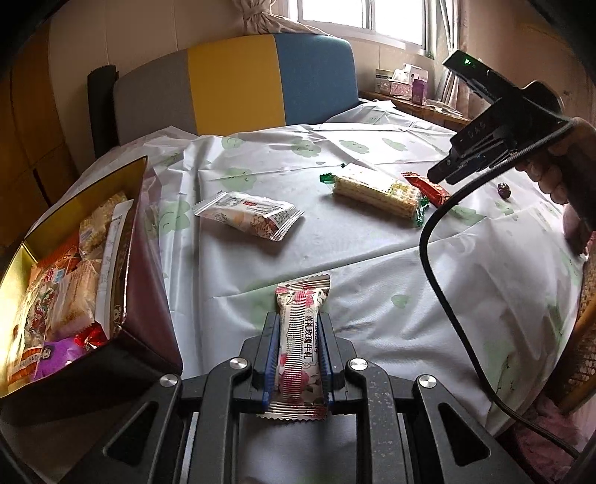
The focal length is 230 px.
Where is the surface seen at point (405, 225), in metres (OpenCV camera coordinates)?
(0.100, -0.031, 0.191)

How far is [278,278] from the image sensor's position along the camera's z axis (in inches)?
5.93

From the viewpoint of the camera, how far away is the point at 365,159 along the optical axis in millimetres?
305

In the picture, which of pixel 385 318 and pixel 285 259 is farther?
pixel 285 259

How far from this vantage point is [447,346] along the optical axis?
110 millimetres

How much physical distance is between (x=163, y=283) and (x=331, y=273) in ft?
0.403

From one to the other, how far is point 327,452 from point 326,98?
3.613 feet

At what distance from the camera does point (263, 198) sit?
0.668ft

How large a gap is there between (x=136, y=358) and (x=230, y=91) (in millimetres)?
985

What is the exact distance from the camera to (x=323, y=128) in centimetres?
41.0

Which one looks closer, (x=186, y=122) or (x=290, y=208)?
(x=290, y=208)

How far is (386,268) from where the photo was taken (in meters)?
0.156

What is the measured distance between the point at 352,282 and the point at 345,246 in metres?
0.035

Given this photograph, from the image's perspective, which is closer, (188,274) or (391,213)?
(188,274)

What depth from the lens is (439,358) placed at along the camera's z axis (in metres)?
0.106

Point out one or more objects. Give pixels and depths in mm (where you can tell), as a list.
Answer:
- black cable (434,282)
- white snack packet (248,214): 176 mm
- snack box (149,320): 92 mm

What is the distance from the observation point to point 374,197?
205 millimetres

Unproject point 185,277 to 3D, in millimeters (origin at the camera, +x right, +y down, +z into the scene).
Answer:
(-83, 13, 159)
